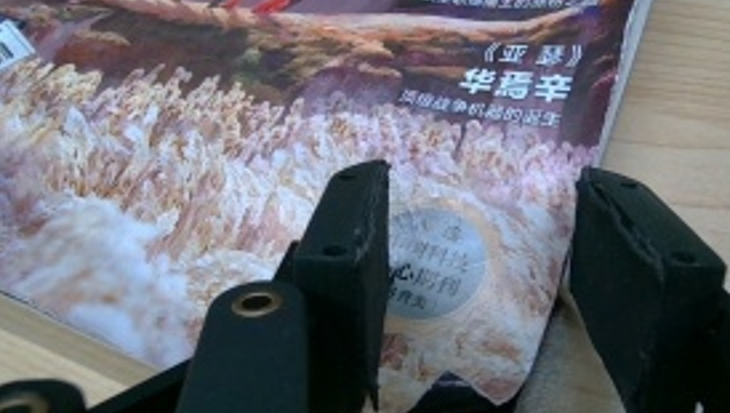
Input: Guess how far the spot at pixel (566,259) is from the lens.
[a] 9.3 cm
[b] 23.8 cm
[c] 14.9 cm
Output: [a] 9.3 cm
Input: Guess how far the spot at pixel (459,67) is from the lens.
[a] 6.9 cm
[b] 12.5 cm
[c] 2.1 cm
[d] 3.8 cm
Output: [b] 12.5 cm
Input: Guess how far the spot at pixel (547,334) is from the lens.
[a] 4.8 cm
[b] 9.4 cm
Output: [b] 9.4 cm
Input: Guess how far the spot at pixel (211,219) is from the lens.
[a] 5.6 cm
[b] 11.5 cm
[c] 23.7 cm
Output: [b] 11.5 cm
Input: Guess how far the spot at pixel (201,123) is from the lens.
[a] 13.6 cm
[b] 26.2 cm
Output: [a] 13.6 cm
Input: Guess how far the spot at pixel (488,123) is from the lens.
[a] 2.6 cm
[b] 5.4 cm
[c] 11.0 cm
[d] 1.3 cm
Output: [c] 11.0 cm
